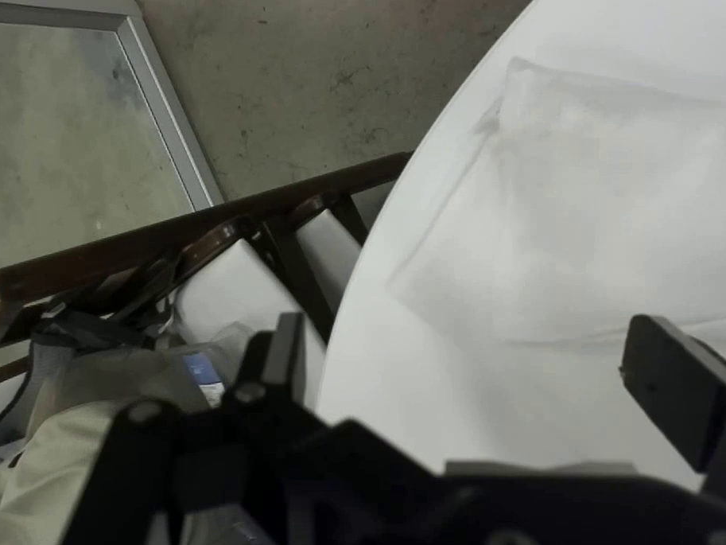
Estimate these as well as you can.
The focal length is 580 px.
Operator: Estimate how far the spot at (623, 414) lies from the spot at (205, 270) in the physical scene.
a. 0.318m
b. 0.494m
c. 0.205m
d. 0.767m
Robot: b.
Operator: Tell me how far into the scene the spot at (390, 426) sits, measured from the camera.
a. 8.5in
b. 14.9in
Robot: b.
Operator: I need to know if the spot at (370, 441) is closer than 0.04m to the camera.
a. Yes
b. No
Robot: b.
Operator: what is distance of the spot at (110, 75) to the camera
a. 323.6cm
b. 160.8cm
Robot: b.
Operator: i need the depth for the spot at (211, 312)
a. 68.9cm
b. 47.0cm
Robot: a.
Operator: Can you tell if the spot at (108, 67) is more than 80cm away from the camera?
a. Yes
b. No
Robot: a.
